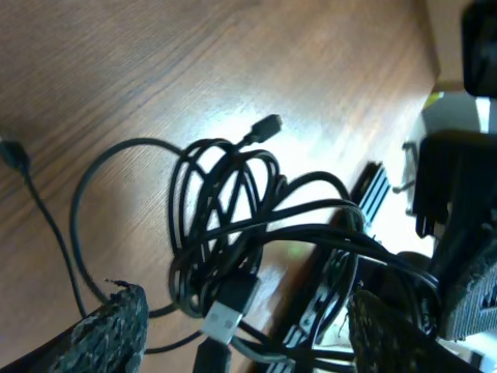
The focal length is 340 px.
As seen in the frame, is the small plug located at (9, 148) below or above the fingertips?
Above.
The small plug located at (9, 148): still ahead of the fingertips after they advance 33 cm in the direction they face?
Nope.
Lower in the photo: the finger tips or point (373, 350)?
Point (373, 350).
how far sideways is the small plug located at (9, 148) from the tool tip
17.1 cm left.
